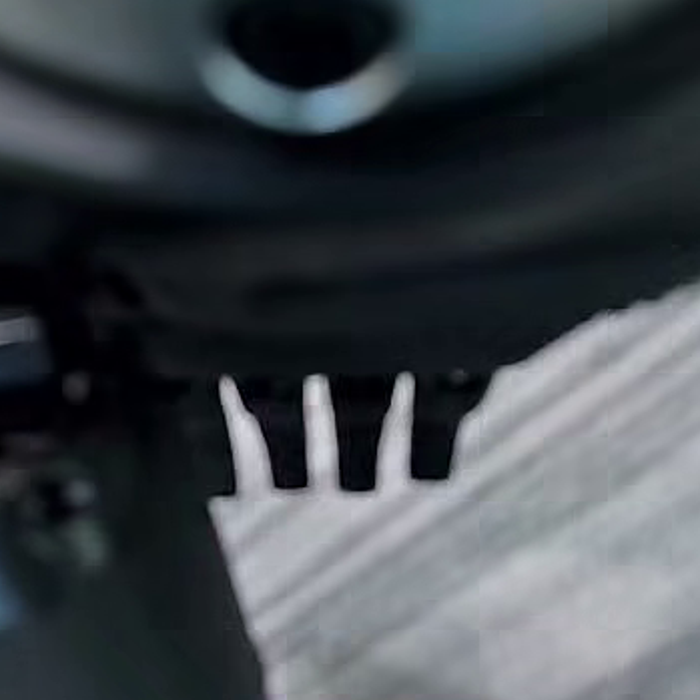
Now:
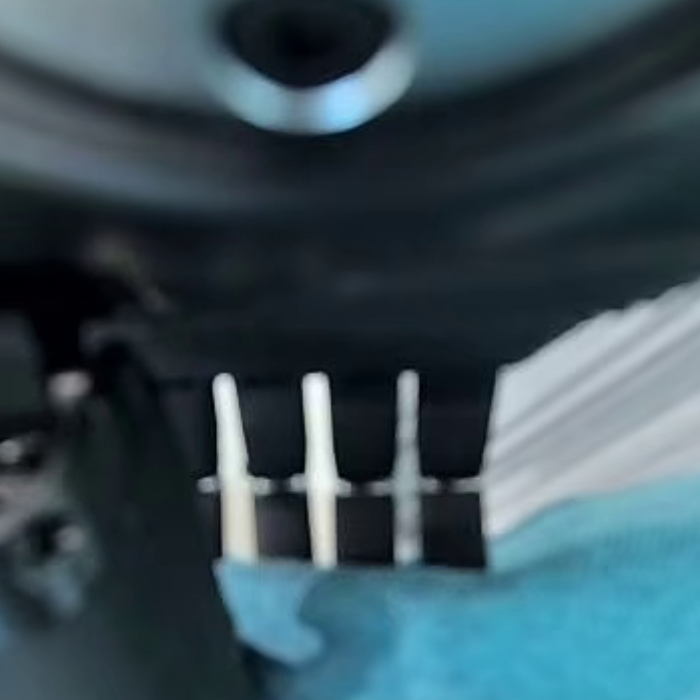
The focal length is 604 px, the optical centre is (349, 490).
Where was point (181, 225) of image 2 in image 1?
on the gripper
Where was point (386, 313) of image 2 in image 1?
on the gripper
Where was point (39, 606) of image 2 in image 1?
on the gripper
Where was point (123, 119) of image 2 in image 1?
on the gripper
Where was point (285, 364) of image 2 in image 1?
on the gripper
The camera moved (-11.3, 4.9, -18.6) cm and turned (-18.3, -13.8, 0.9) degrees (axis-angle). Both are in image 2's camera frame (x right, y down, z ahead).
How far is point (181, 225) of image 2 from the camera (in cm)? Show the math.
Match in image 1: it moves with the camera, so can't triangulate
Estimated depth ≈ 5.1 cm
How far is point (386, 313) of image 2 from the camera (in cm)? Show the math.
Match in image 1: it moves with the camera, so can't triangulate
Estimated depth ≈ 6.2 cm
